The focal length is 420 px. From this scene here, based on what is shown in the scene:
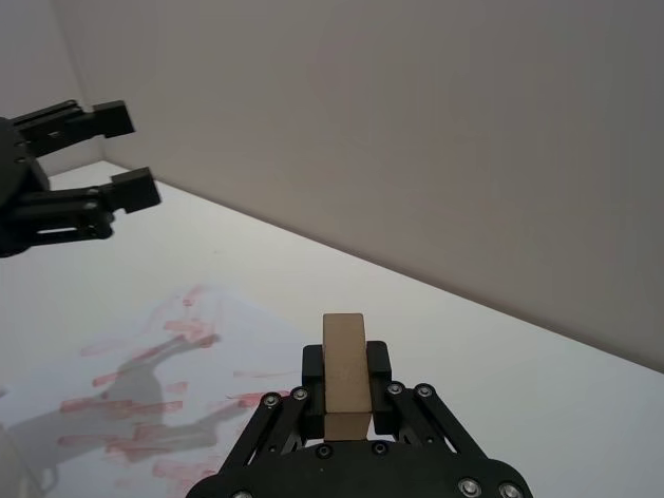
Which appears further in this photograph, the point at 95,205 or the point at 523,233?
the point at 523,233

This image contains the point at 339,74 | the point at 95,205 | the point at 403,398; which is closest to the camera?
the point at 403,398

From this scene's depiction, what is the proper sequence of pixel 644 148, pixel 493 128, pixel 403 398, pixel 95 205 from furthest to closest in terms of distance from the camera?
pixel 493 128
pixel 644 148
pixel 95 205
pixel 403 398

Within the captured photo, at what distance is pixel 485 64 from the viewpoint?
0.325m

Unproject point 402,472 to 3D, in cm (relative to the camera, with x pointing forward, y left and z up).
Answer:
(10.3, -1.8, -5.6)

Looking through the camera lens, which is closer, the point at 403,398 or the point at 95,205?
the point at 403,398

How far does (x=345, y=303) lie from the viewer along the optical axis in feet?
1.354

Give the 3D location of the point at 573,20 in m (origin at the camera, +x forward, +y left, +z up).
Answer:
(0.277, -0.164, 0.155)

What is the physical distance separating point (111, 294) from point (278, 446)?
0.376 metres

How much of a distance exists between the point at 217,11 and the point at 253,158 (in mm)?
169

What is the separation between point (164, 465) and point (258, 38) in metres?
0.403

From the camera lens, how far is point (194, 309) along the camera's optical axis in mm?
409

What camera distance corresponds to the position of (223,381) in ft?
1.126

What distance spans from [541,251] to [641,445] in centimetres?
16.4

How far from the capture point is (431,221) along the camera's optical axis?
1.403 feet

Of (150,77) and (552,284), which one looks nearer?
(552,284)

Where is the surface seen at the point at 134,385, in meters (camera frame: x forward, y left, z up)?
(0.342, 0.163, -0.113)

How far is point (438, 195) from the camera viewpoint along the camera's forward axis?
16.16 inches

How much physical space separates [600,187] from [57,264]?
55.2cm

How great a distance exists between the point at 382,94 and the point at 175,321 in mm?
292

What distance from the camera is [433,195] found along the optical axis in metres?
0.414

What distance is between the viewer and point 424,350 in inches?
14.37

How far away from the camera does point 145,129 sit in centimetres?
63.3
